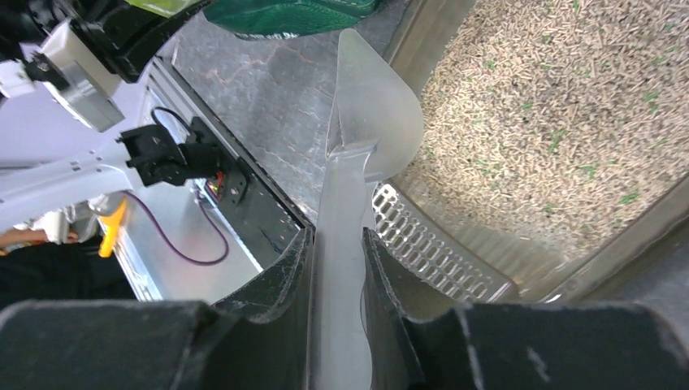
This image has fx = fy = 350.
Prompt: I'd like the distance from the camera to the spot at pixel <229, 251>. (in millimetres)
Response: 640 millimetres

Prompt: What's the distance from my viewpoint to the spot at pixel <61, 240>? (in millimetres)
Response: 1317 millimetres

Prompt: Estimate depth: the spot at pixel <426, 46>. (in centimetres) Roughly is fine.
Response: 34 centimetres

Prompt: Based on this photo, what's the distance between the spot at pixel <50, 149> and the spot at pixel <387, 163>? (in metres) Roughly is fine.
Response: 0.86 metres

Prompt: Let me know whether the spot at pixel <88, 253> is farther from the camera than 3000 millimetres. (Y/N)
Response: N

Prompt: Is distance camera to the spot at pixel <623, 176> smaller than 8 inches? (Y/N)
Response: N

